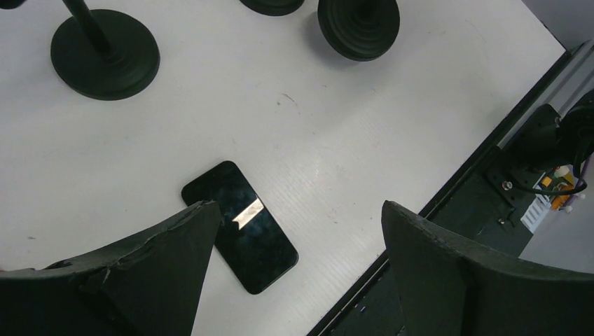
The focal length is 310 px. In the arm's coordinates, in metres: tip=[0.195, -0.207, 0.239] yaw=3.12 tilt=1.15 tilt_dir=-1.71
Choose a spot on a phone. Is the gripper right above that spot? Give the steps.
Phone: pixel (254, 246)
Going straight down, the gripper lands at: (255, 234)
Gap right in the picture ≈ 0.000 m
Gap up in the picture ≈ -0.014 m
Picture right, in the arm's axes = (cos(yaw), sin(yaw)) = (cos(3.12), sin(3.12)) = (-1.000, 0.022)
Picture up, in the arm's axes = (-sin(yaw), cos(yaw)) = (-0.022, -1.000)
Move = gap right × picture right + gap up × picture up = 0.000 × (-1.000, 0.022) + (-0.014) × (-0.022, -1.000) = (0.000, 0.014) m
New position = tip + move = (0.195, -0.207) + (0.000, 0.014) = (0.195, -0.193) m
Distance to move = √(0.000² + 0.014²) = 0.014 m
Lined up (within 0.02 m)? 0.014 < 0.02, so yes
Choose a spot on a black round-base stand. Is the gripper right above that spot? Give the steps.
Black round-base stand: pixel (359, 22)
Going straight down, the gripper lands at: (255, 234)
Gap right in the picture ≈ 0.117 m
Gap up in the picture ≈ 0.268 m
Picture right, in the arm's axes = (cos(yaw), sin(yaw)) = (cos(3.12), sin(3.12)) = (-1.000, 0.022)
Picture up, in the arm's axes = (-sin(yaw), cos(yaw)) = (-0.022, -1.000)
Move = gap right × picture right + gap up × picture up = 0.117 × (-1.000, 0.022) + 0.268 × (-0.022, -1.000) = (-0.123, -0.265) m
New position = tip + move = (0.195, -0.207) + (-0.123, -0.265) = (0.072, -0.472) m
Distance to move = √((-0.123)² + (-0.265)²) = 0.292 m
Lined up (within 0.02 m)? 0.292 ≥ 0.02, so no
